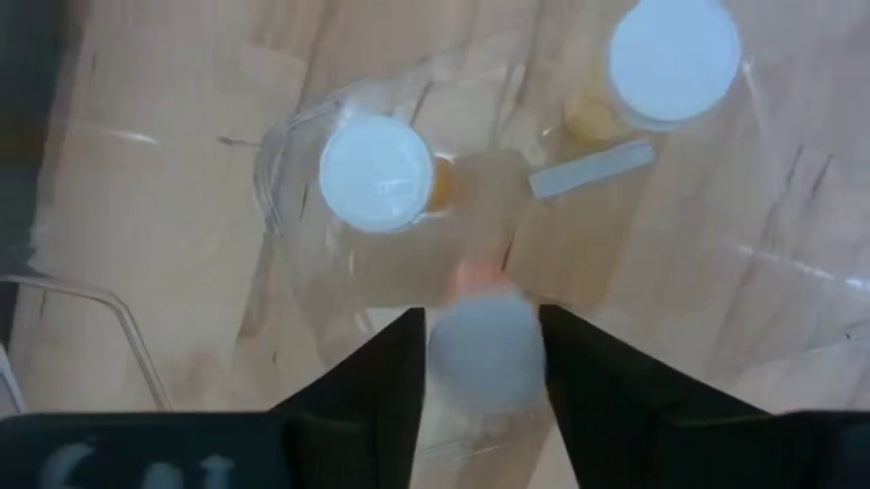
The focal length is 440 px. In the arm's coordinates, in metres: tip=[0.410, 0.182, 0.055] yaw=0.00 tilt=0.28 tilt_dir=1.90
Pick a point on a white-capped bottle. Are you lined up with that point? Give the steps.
White-capped bottle: pixel (485, 348)
Spot straight below the gripper: (479, 325)
Gap right in the picture ~ 0.002 m
Gap up in the picture ~ -0.001 m
Picture right, in the arm's axes = (cos(yaw), sin(yaw)) = (cos(0.00), sin(0.00)) = (1.000, 0.000)
Picture up, in the arm's axes = (-sin(yaw), cos(yaw)) = (0.000, 1.000)
Move = gap right * picture right + gap up * picture up = 0.002 * (1.000, 0.000) + (-0.001) * (0.000, 1.000) = (0.002, -0.001) m
Target = tip + move = (0.410, 0.182) + (0.002, -0.001) = (0.412, 0.181) m
Distance to move = sqrt(0.002**2 + (-0.001)**2) = 0.002 m
Lined up (within 0.02 m)? 0.002 < 0.02, so yes
